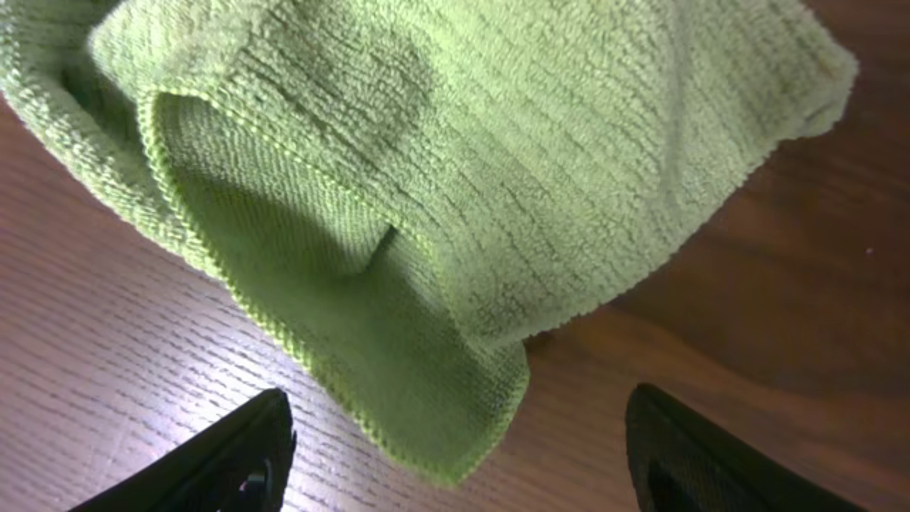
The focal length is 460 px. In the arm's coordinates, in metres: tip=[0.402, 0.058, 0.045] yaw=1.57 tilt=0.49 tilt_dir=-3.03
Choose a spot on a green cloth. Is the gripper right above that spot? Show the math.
Green cloth: at (431, 165)
Going straight down, the gripper lands at: (457, 391)
Error right in the image ≈ -0.006 m
Error up in the image ≈ 0.058 m
Image right, in the arm's axes = (cos(yaw), sin(yaw)) = (cos(1.57), sin(1.57)) = (0.001, 1.000)
Image up, in the arm's axes = (-sin(yaw), cos(yaw)) = (-1.000, 0.001)
Move = error right · image right + error up · image up = -0.006 · (0.001, 1.000) + 0.058 · (-1.000, 0.001) = (-0.058, -0.006) m
New position = tip + move = (0.402, 0.058) + (-0.058, -0.006) = (0.344, 0.052) m
Distance to move = √((-0.058)² + (-0.006)²) = 0.058 m
Lined up (within 0.02 m)? 0.058 ≥ 0.02, so no
